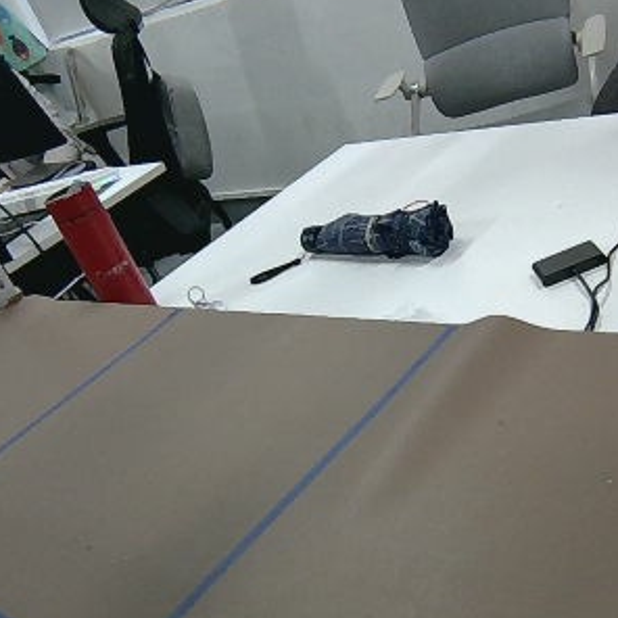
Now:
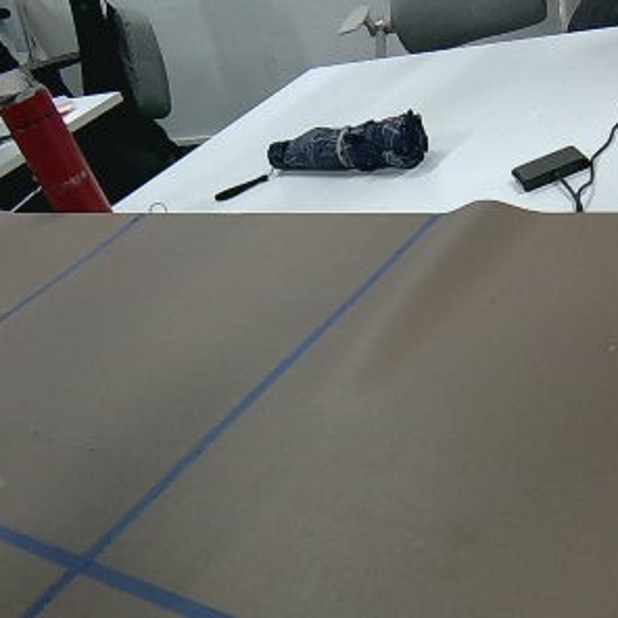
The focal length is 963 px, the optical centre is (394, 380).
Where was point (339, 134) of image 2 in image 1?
[368, 222]
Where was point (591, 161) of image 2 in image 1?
[608, 257]
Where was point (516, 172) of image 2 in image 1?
[536, 266]
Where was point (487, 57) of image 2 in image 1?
[513, 140]
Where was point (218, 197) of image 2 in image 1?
[252, 280]
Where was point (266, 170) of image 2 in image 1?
[298, 253]
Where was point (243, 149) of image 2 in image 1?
[277, 232]
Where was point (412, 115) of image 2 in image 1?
[437, 206]
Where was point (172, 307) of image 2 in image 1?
[204, 412]
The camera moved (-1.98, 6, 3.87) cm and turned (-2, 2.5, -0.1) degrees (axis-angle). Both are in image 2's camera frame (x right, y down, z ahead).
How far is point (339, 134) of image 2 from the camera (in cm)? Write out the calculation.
In image 1: (368, 222)
Lens distortion: small
Without the rotation = (368, 222) rotated by (2, -2.5, 0.1) degrees = (326, 187)
Shift in y = 187 - 134 = 53 px
Pixels from centre = 187 - 380 = -193 px
Depth = (focal length × move down - pixels from centre × move ahead) / shift = (963 × 6 - (-193) × 3.87) / 53 = (5778 - (-746.91)) / 53 = 6524.91 / 53 = 123.1 cm
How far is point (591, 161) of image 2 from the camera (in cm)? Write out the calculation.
In image 1: (608, 257)
Lens distortion: small
Without the rotation = (608, 257) rotated by (2, -2.5, 0.1) degrees = (566, 224)
Shift in y = 224 - 161 = 63 px
Pixels from centre = 224 - 380 = -156 px
Depth = (focal length × move down - pixels from centre × move ahead) / shift = (963 × 6 - (-156) × 3.87) / 63 = (5778 - (-603.72)) / 63 = 6381.72 / 63 = 101.3 cm
